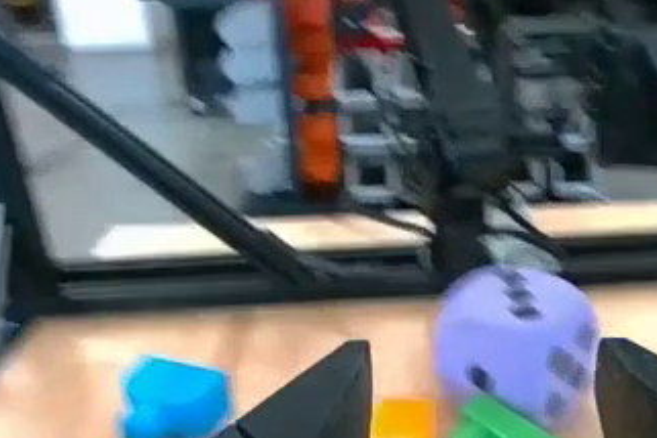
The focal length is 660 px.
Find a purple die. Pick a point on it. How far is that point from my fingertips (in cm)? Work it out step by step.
Where the fingertips would meet: at (483, 364), depth ≈ 10.9 cm
Purple die: at (518, 336), depth ≈ 37.9 cm
Forward = object depth - fingertip depth = 37.9 - 10.9 = 27.0 cm
Right of the fingertips ≈ 4.6 cm
Down from the fingertips ≈ 3.0 cm
Distance = √(forward² + right² + down²) = √(27.0² + 4.6² + 3.0²) = 27.6 cm
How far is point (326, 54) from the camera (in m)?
2.436
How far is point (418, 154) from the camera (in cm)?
51.9
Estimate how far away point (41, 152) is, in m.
3.534
